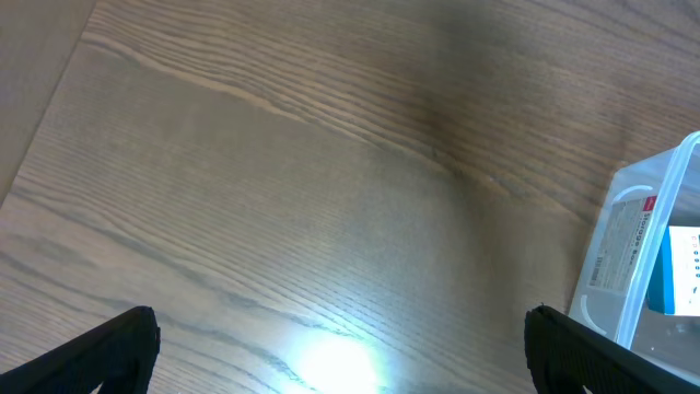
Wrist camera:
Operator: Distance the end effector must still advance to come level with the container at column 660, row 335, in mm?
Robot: 164 mm
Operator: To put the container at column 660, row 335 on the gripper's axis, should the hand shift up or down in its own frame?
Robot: down
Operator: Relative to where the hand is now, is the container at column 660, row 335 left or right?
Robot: right
